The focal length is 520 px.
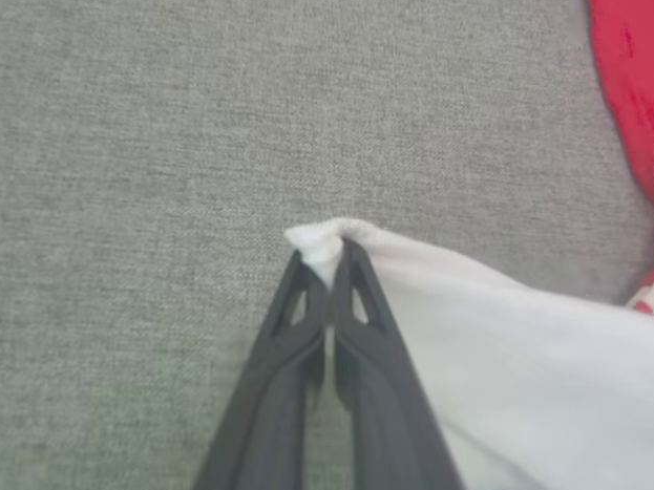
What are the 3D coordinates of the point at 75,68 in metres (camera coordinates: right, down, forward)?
(-0.075, -0.053, 0.153)

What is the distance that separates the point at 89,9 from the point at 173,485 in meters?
0.14

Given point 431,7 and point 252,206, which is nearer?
point 252,206

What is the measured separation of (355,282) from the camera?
93mm

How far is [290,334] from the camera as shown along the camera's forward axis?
8.0 centimetres

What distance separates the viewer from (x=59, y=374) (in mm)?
122

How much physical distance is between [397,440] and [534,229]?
0.11 meters

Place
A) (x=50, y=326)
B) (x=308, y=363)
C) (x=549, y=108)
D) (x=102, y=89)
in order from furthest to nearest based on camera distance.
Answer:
(x=549, y=108), (x=102, y=89), (x=50, y=326), (x=308, y=363)

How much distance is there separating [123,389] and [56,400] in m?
0.01

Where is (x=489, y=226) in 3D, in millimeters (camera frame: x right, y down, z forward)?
(49, -6, 153)

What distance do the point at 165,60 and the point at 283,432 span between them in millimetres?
131

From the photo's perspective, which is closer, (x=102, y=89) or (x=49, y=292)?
(x=49, y=292)

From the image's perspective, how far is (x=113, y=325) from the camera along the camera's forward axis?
127mm

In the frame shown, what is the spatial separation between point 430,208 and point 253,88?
6.7 centimetres

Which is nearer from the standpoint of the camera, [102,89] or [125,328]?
[125,328]

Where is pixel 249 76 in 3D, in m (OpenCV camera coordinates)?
(-0.025, -0.054, 0.161)

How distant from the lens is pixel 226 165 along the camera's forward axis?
147 millimetres

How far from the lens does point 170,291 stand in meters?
0.13

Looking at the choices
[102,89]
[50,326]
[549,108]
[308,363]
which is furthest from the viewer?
[549,108]

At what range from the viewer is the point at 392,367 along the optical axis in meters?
0.07

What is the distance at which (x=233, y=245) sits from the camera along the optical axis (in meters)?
0.14

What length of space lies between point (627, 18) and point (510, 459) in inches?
6.87

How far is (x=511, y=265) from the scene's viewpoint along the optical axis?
149mm
